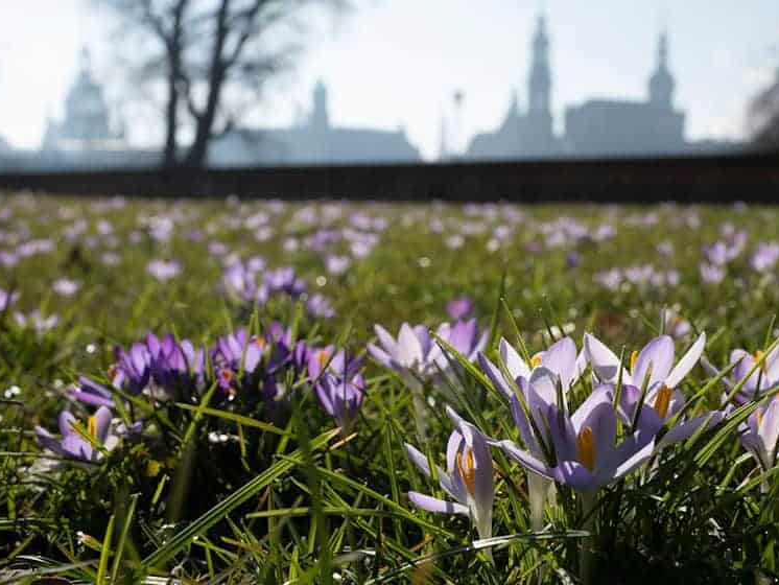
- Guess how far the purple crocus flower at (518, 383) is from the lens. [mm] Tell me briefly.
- Estimated at 615 millimeters.
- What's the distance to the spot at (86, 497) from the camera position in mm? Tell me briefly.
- Approximately 640 millimeters.
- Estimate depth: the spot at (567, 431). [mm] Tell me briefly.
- Depth: 610 millimeters.
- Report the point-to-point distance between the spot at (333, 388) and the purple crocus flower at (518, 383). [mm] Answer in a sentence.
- It's about 102 millimeters.
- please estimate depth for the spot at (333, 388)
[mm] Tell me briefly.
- About 640 millimeters from the camera.
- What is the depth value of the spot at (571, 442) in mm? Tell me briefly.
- Close to 610 millimeters.
